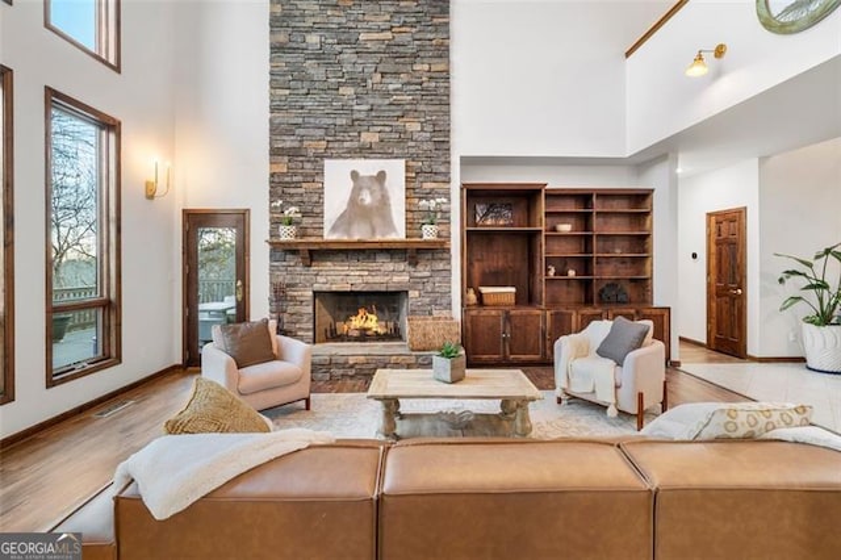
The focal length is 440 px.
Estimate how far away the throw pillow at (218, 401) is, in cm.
153.9
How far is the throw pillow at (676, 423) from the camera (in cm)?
170.7
